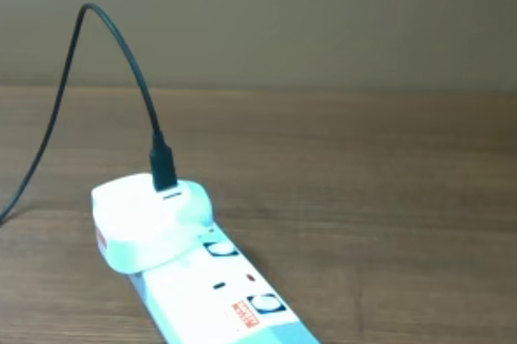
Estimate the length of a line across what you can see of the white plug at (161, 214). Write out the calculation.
Physical size ≈ 6.8 cm
Opposite edges: (97, 236), (207, 199)
Size in the image = sqrt((207 - 97)^2 + (236 - 199)^2) = 116 px
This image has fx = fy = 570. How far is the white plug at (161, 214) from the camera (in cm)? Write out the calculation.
Distance = focal length * physical size / size in the image = 570 * 6.8 / 116 = 33.4 cm
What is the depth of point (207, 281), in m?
0.329
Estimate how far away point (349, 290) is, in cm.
36.0
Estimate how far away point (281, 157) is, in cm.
50.7
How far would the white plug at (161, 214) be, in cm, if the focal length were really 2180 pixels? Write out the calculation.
Distance = focal length * physical size / size in the image = 2180 * 6.8 / 116 = 127.8 cm
